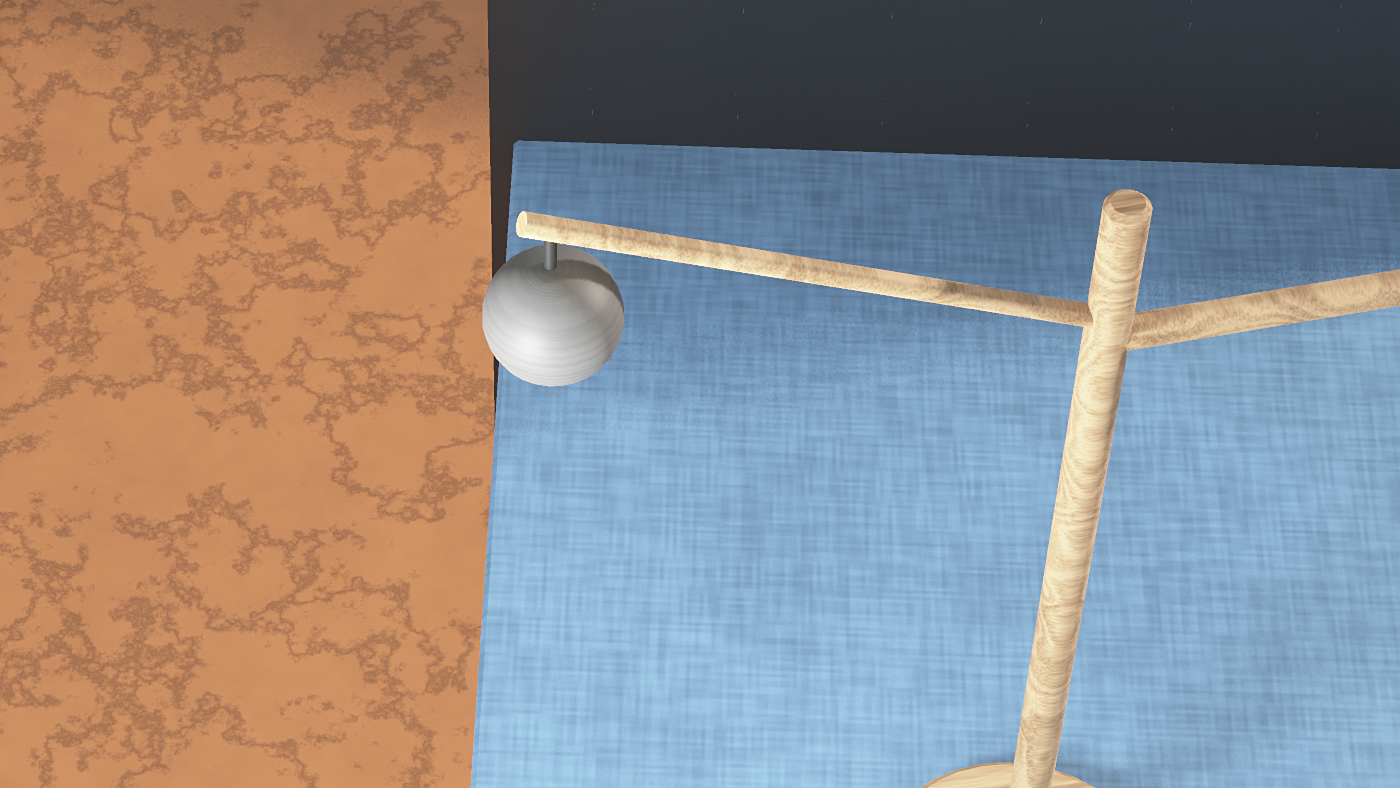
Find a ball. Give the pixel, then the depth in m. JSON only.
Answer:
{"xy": [553, 316], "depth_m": 1.045}

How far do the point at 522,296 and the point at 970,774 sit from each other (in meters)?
0.394

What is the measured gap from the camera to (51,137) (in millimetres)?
2782

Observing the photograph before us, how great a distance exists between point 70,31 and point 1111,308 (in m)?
1.859

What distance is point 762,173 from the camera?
158.7cm

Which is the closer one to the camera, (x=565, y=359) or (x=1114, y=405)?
(x=565, y=359)

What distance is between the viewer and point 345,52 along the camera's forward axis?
284.9 cm

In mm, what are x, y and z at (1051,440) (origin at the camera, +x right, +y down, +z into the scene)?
(138, 18, 1497)

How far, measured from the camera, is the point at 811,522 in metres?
1.466

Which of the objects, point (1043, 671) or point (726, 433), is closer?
point (1043, 671)

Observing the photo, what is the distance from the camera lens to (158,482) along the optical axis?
257.3 centimetres

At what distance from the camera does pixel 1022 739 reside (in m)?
1.278

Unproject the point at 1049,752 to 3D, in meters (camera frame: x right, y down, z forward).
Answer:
(0.117, 0.120, 1.279)

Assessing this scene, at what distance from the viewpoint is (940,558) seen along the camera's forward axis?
1.457m

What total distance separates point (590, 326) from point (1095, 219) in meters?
0.564

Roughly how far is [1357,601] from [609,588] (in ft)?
0.934

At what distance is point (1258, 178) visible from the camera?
1594 millimetres

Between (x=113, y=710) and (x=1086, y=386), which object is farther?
(x=113, y=710)
